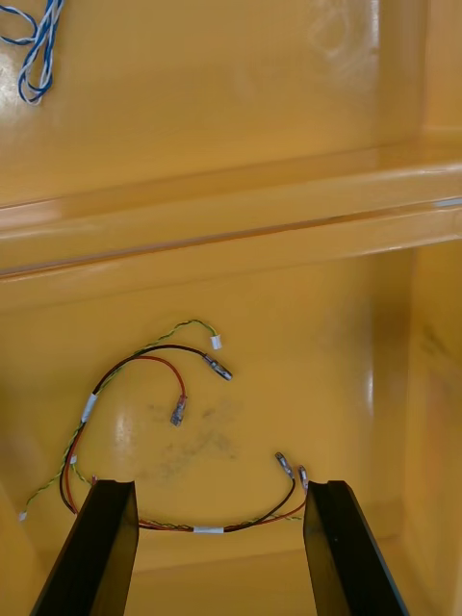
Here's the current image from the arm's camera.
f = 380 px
How much more distant than the point at [219, 160] is the point at [284, 565]?
The point at [284, 565] is 0.113 meters farther back.
Estimate the real-world distance between the point at [409, 195] and the point at [270, 42].
Estimated: 0.101 meters.
Seen from the camera, which is farther off, the point at [270, 42] or the point at [141, 461]?
The point at [141, 461], I'd say.
How do the point at [229, 3] and the point at [409, 195] compare, which is closer to the camera?
The point at [409, 195] is the nearer one.
Quick one: depth of the point at [198, 23]?
Roughly 0.172 meters.
